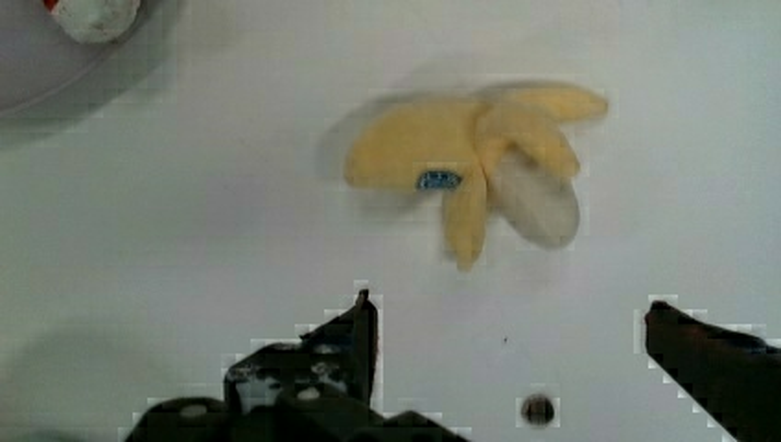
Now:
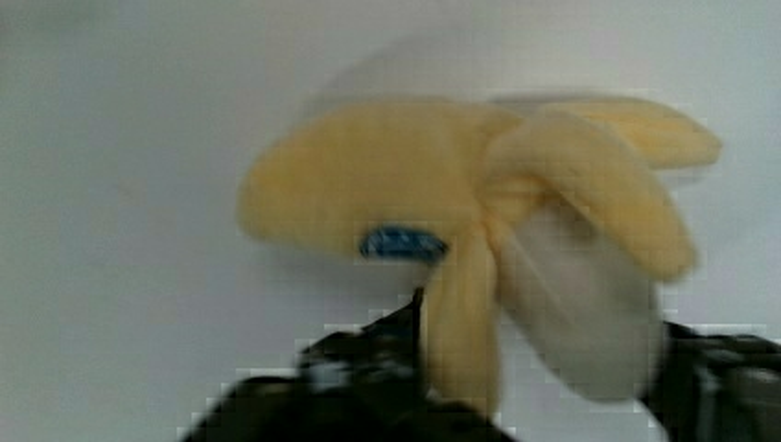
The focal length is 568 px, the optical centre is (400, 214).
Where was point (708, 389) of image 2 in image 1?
on the gripper
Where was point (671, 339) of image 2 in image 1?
on the gripper
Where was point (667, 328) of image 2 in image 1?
on the gripper
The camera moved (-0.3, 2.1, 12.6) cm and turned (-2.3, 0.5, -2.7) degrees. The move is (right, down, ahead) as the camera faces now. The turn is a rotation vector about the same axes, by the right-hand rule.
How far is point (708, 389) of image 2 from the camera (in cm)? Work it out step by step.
Same point in image 1: it moves with the camera, so can't triangulate
Depth ≈ 11.9 cm
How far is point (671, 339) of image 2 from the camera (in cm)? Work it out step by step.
Same point in image 1: it moves with the camera, so can't triangulate
Depth ≈ 13.6 cm
